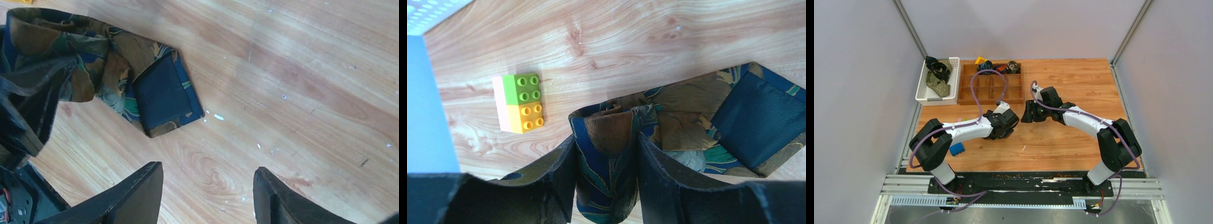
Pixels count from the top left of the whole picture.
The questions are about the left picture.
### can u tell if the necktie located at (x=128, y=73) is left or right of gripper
left

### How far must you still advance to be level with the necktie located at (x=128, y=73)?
0.125 m

